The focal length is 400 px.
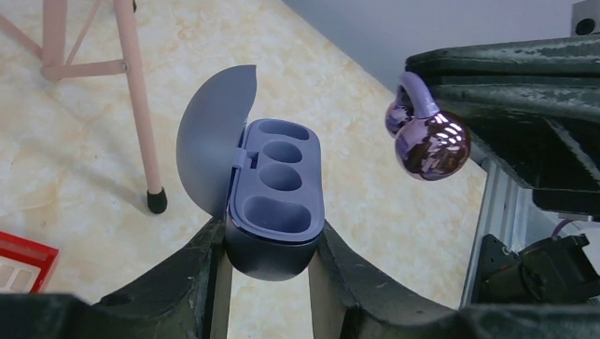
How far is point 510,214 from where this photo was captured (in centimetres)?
72.1

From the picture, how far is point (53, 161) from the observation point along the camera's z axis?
37.7 centimetres

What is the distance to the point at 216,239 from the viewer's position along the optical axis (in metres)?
0.11

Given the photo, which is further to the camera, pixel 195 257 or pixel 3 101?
pixel 3 101

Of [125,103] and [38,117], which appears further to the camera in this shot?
[125,103]

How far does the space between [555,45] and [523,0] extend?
64.6 cm

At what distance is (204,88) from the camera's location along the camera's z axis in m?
0.12

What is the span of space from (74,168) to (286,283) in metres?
0.25

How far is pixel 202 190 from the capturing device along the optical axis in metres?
0.11

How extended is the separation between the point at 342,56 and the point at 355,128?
6.54 inches

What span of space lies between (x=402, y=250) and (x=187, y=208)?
295mm

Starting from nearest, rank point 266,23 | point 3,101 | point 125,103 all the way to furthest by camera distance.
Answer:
point 3,101, point 125,103, point 266,23

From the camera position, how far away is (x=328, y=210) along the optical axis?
52.3cm

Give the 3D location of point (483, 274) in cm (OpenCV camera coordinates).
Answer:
(26.0, 15.0, 59.1)

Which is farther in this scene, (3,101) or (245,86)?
(3,101)

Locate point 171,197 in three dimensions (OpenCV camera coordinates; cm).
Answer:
(-13.8, 3.0, 42.0)

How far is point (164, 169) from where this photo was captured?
0.43 meters

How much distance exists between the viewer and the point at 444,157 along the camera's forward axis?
0.10 m

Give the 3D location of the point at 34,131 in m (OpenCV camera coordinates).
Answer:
(-0.267, -0.038, 0.383)

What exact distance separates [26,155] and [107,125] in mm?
87

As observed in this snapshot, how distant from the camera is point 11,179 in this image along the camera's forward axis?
13.76 inches

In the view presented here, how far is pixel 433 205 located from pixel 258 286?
33.4 cm

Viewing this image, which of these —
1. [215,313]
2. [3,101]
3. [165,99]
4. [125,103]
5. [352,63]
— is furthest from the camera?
[352,63]
